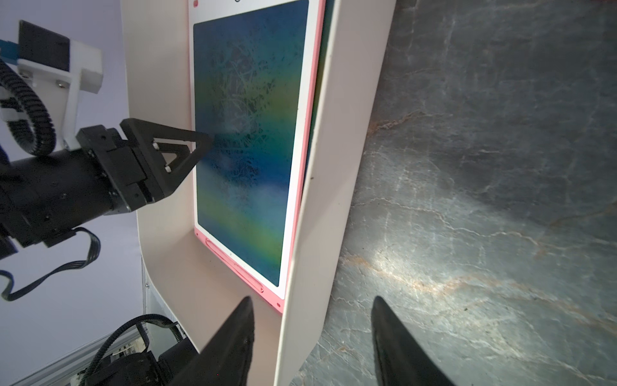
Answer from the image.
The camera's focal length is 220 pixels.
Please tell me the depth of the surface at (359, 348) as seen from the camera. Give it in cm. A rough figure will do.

19

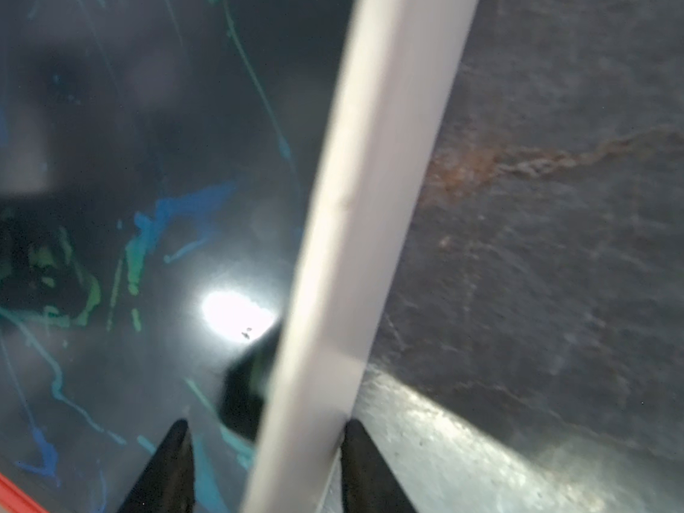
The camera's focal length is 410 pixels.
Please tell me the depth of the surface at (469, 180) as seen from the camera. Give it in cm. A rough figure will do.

10

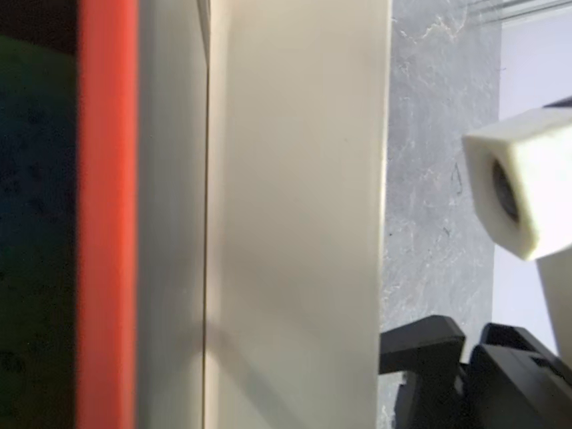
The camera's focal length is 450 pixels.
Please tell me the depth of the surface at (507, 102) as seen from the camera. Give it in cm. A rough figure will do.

82

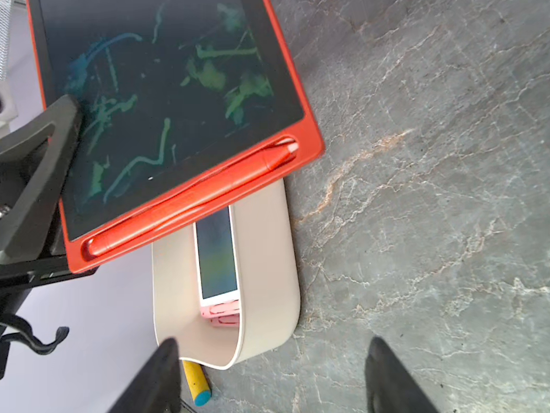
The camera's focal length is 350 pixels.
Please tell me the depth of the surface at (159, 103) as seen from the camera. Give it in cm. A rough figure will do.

15

